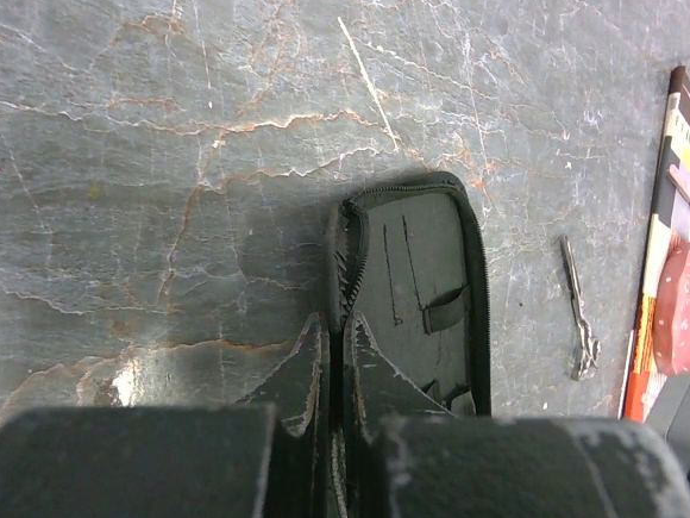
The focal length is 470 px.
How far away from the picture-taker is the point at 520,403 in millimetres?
364

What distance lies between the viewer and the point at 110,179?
0.155m

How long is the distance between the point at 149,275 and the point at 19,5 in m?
0.089

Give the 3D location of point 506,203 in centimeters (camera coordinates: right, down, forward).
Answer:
(11.2, -3.9, 32.3)

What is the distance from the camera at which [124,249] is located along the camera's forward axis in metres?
0.159

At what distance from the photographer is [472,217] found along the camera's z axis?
27.4 centimetres

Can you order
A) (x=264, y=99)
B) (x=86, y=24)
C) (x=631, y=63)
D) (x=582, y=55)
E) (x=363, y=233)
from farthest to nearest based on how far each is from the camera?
(x=631, y=63)
(x=582, y=55)
(x=363, y=233)
(x=264, y=99)
(x=86, y=24)

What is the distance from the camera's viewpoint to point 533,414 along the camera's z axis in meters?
0.383

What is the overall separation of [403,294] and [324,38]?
129 mm

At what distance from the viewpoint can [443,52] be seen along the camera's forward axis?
0.264 meters

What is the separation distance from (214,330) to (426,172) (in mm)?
147

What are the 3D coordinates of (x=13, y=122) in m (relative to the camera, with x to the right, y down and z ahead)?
(-0.097, -0.040, 0.136)

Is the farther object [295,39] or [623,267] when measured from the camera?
[623,267]

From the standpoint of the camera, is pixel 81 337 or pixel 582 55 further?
pixel 582 55

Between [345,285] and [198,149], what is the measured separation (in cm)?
8.4

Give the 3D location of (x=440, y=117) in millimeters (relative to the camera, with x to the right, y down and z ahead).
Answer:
(55, -81, 267)

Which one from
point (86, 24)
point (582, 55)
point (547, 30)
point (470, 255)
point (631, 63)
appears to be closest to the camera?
point (86, 24)

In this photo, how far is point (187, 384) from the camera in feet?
0.585

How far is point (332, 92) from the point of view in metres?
0.214

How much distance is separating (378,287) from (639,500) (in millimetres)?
203

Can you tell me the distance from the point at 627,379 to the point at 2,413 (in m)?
0.596

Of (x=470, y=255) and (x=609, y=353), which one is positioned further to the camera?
(x=609, y=353)

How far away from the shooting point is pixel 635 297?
533 millimetres
